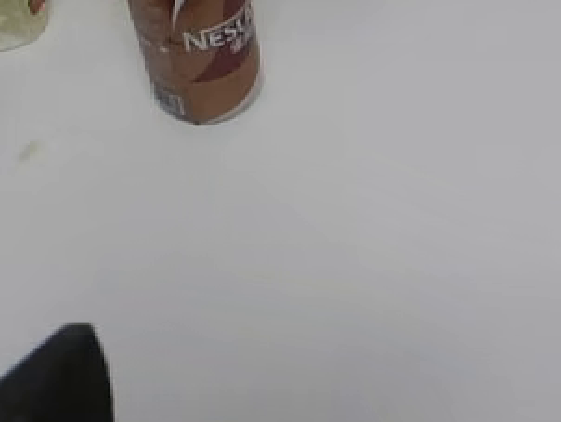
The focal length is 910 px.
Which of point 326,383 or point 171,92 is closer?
point 326,383

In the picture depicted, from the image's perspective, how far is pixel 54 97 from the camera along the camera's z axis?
1.565 feet

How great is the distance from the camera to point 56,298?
0.407 metres

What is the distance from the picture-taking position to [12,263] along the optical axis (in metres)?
0.419

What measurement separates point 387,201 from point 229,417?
123 mm

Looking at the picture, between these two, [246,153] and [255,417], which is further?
[246,153]

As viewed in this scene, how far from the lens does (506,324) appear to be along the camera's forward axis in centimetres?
37.8

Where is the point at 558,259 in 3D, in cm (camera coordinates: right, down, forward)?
(12.2, 2.1, 39.4)

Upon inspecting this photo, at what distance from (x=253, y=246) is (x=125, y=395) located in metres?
0.085

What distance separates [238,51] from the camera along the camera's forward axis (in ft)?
1.404

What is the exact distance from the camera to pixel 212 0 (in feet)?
1.317

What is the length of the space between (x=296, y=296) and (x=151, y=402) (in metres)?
0.074

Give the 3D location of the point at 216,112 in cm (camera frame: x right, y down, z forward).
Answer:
(-3.1, -4.8, 44.9)

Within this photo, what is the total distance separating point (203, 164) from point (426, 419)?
165 millimetres

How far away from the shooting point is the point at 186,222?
0.424 meters

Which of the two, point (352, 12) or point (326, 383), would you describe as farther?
point (352, 12)

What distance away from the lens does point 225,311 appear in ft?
1.294

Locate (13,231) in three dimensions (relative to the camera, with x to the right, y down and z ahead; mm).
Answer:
(-121, 9, 429)

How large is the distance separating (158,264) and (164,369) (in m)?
0.051

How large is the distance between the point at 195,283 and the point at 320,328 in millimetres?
59

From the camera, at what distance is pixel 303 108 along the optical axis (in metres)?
0.458
